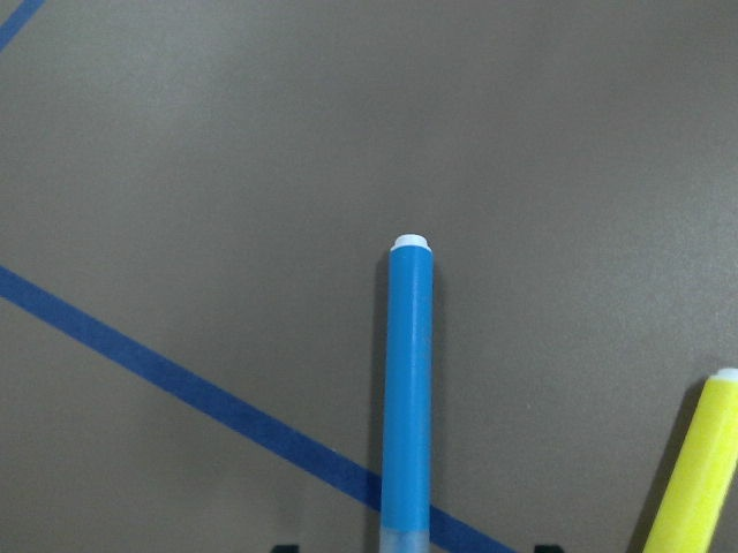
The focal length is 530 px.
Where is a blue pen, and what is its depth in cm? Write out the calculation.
Location: (406, 457)
Edges: (386, 393), (430, 394)
Apparent span = sqrt((430 - 386)^2 + (394 - 393)^2) = 44 px
Physical span: about 1.5 cm
Depth = focal length * physical span / apparent span = 530 * 1.5 / 44 = 18.1 cm
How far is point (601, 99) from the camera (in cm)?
22.0
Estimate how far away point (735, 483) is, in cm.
17.2
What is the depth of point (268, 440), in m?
0.18
